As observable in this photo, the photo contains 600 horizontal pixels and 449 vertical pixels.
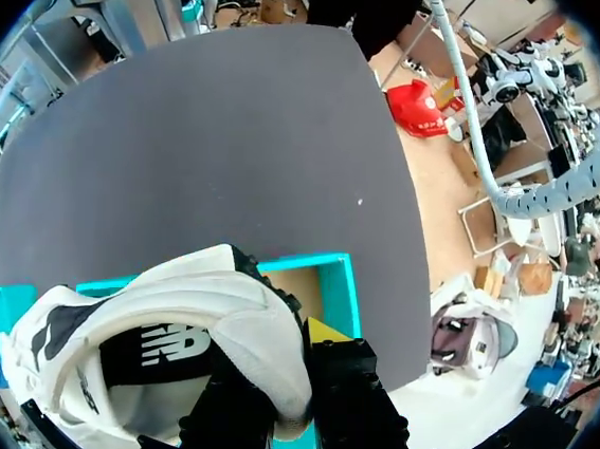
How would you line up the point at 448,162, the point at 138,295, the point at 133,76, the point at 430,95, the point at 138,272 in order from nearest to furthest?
the point at 138,295, the point at 138,272, the point at 133,76, the point at 430,95, the point at 448,162

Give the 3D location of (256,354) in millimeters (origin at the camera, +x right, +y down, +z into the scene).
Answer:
(-14, 44, 65)

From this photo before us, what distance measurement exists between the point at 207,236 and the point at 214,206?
0.170 feet

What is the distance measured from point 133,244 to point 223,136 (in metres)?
0.27

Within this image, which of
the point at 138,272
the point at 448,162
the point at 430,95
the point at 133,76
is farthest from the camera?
the point at 448,162

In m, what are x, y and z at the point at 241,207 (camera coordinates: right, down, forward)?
(-0.098, -0.029, 0.370)

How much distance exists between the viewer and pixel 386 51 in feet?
5.08

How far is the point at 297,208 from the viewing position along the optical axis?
1.262 ft

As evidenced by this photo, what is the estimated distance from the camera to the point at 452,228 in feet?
4.35

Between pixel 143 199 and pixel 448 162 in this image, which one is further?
pixel 448 162

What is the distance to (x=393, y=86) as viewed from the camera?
1.44 m

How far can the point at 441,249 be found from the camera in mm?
1283

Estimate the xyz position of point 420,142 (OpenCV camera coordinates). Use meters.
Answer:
(0.881, -0.609, 1.389)

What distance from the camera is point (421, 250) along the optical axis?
0.41 m

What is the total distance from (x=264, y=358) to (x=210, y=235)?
32.3 cm

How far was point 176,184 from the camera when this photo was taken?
1.175ft

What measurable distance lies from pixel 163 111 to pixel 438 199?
157.9 centimetres

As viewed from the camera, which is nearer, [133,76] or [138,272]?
[138,272]

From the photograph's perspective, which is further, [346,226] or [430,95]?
[430,95]

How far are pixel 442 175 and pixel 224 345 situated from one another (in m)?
1.74

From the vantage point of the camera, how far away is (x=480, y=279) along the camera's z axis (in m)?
1.25

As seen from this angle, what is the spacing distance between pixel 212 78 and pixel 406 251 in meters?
0.56

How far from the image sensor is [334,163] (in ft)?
1.34
